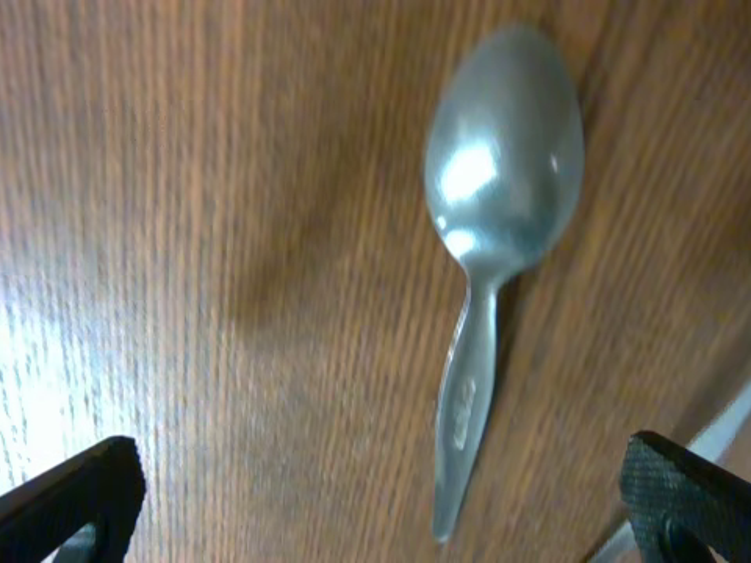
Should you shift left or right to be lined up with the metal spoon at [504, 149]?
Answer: Right.
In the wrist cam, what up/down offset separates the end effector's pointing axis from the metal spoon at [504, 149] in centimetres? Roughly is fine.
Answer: 5 cm up.
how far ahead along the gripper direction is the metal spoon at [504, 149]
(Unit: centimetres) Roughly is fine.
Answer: 3 cm.
